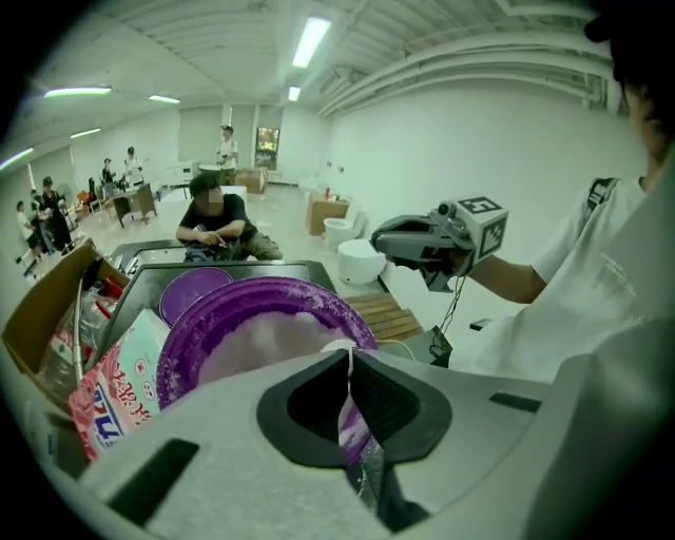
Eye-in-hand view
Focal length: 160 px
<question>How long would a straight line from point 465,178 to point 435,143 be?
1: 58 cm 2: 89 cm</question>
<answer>1</answer>
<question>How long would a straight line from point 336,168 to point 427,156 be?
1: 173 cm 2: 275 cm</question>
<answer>2</answer>
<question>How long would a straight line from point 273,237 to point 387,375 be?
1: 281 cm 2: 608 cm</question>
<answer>1</answer>
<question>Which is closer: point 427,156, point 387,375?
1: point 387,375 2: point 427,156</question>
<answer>1</answer>
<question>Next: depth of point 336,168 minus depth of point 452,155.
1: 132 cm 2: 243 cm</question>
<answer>2</answer>
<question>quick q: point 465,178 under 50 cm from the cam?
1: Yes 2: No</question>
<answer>2</answer>
